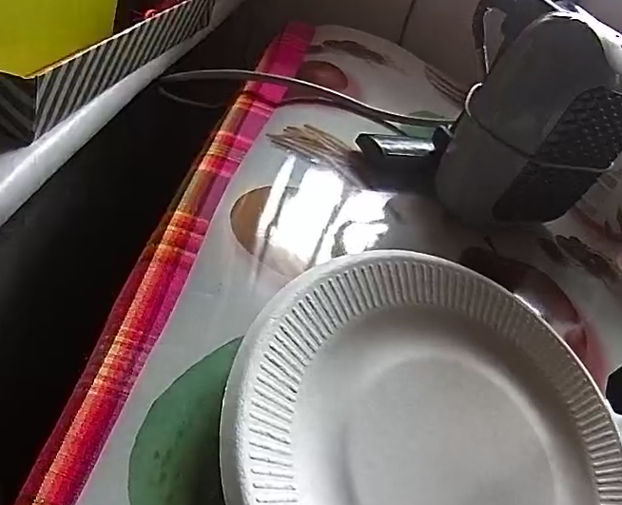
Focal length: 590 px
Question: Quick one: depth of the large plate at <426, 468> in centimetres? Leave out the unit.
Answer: 19.1

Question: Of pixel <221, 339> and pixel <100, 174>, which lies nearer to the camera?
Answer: pixel <221, 339>

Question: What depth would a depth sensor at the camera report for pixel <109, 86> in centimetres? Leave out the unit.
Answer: 32.0

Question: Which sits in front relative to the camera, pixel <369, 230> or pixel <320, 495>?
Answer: pixel <320, 495>

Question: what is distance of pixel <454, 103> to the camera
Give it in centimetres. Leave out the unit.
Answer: 46.7

